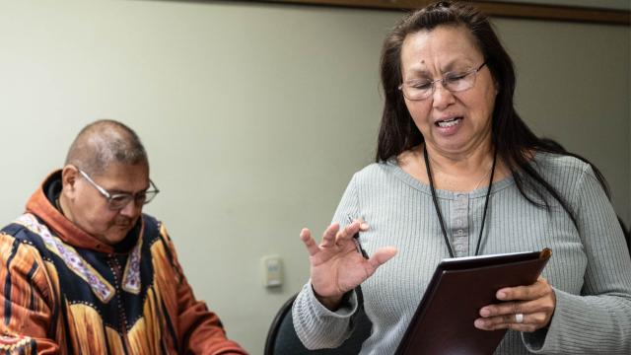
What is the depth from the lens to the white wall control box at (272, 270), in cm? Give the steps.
Edges: (271, 255), (275, 287)
Physical size across the line of sight ≈ 12.8 cm
Size in pixels = √((275 − 271)² + (287 − 255)²) = 32 px
Focal length ≈ 630 px
Depth = focal length × physical size ÷ size in pixels = 630 × 12.8 ÷ 32 = 252.0 cm
